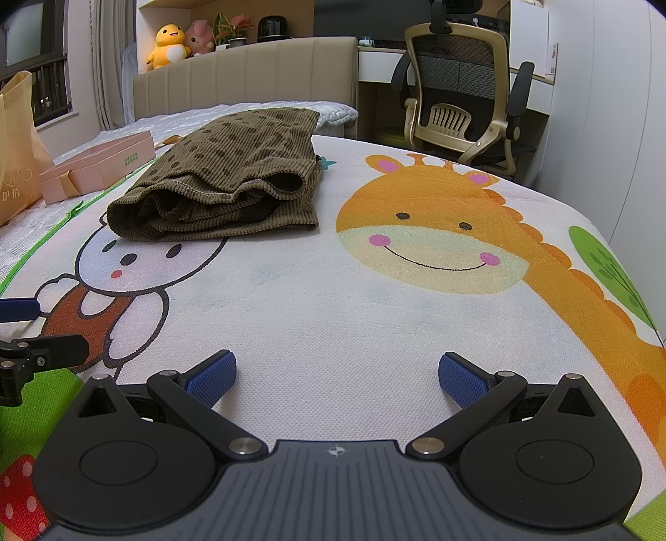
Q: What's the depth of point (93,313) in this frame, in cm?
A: Around 17.5 centimetres
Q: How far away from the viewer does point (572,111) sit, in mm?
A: Around 787 millimetres
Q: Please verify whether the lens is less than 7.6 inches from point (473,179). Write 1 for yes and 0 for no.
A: 0
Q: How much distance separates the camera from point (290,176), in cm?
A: Around 24.3 centimetres
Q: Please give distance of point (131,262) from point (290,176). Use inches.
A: Around 6.1 inches
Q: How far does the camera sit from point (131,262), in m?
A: Around 0.224 metres
